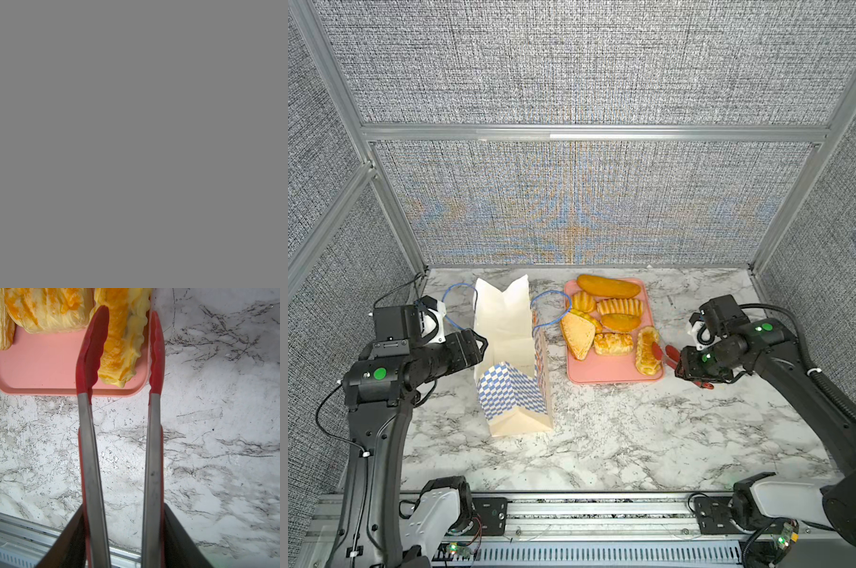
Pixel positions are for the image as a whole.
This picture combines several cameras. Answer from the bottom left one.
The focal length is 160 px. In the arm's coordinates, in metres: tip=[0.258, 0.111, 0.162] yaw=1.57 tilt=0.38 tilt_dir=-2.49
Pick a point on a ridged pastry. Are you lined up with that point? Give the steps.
Ridged pastry: pixel (120, 349)
Where the gripper would land: (146, 440)
Gap right in the picture: about -0.027 m
Gap up in the picture: about 0.113 m
Picture right, in the arm's axes = (cos(yaw), sin(yaw)) = (cos(1.57), sin(1.57)) = (0.001, 1.000)
Picture up, in the arm's axes = (-sin(yaw), cos(yaw)) = (-1.000, 0.001)
Move = gap right * picture right + gap up * picture up = -0.027 * (0.001, 1.000) + 0.113 * (-1.000, 0.001) = (-0.113, -0.027) m
New position = tip + move = (0.258, 0.111) + (-0.113, -0.027) = (0.145, 0.084) m
Length of the move = sqrt((-0.113)^2 + (-0.027)^2) = 0.116 m
Lined up (within 0.02 m)? 0.116 >= 0.02, so no
